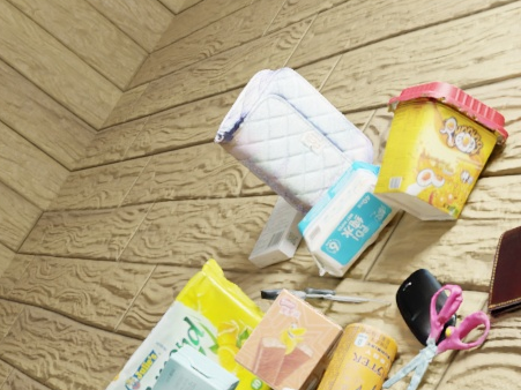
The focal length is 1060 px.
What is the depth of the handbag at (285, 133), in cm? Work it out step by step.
Opposite edges: (264, 69), (371, 162)
True span across the view ≈ 18.4 cm
Span in pixels = √((371 − 264)² + (162 − 69)²) = 142 px
Distance from the camera = focal length × true span ÷ span in pixels = 1060 × 18.4 ÷ 142 = 137.4 cm
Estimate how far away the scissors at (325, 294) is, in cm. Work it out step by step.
Opposite edges: (260, 294), (388, 301)
True span across the view ≈ 14.8 cm
Span in pixels = √((388 − 260)² + (301 − 294)²) = 128 px
Distance from the camera = focal length × true span ÷ span in pixels = 1060 × 14.8 ÷ 128 = 122.6 cm
